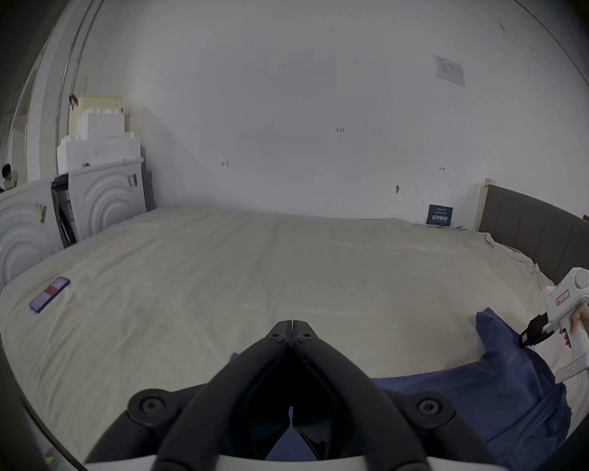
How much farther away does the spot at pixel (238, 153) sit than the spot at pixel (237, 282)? About 0.602 metres.
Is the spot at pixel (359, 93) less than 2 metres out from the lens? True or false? true
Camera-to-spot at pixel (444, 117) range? Around 0.795 metres.
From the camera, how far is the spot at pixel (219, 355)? Maybe 0.265 metres.
